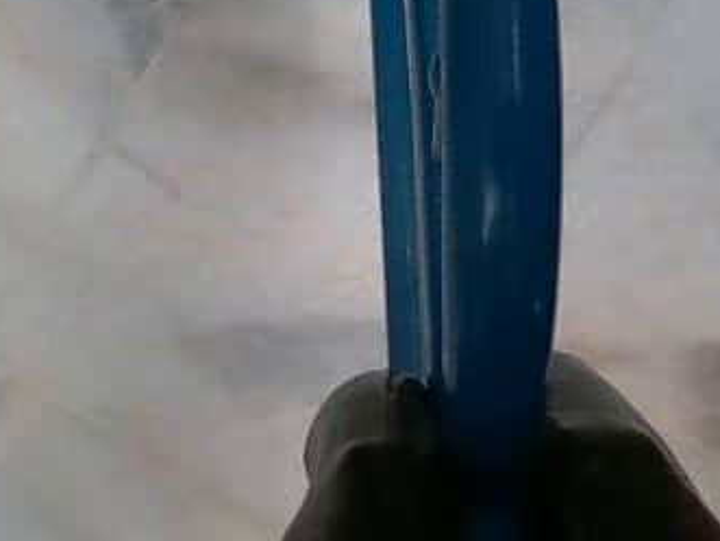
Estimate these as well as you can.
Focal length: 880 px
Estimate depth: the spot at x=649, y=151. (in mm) 710 mm.
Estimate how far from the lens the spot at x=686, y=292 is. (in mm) 689 mm.
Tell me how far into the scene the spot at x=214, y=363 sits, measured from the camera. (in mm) 660 mm.
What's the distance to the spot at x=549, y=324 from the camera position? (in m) 0.070 m.
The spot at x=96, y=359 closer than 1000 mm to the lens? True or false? True.
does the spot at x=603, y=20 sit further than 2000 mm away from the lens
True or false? False.
